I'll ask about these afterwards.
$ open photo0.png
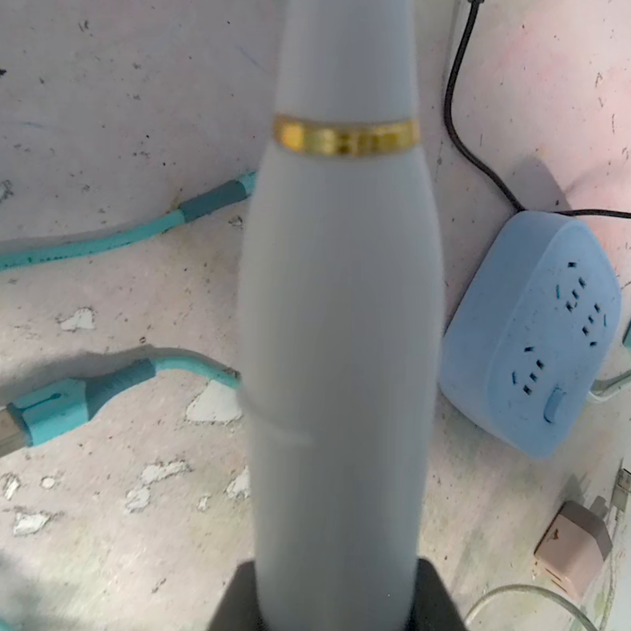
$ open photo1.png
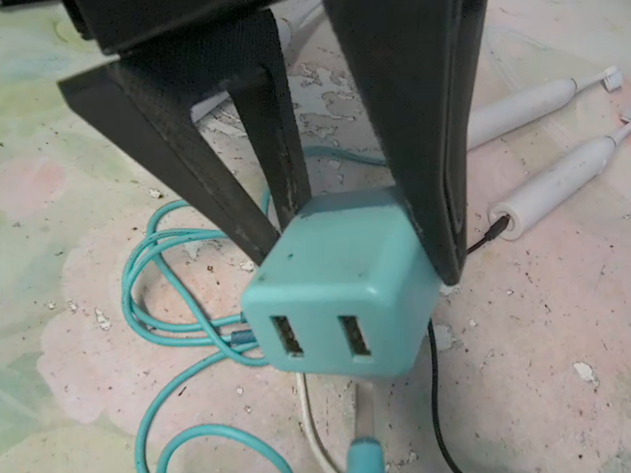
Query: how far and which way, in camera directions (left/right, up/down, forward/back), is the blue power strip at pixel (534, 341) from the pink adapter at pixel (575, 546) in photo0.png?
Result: 67 mm left / 138 mm up / 108 mm back
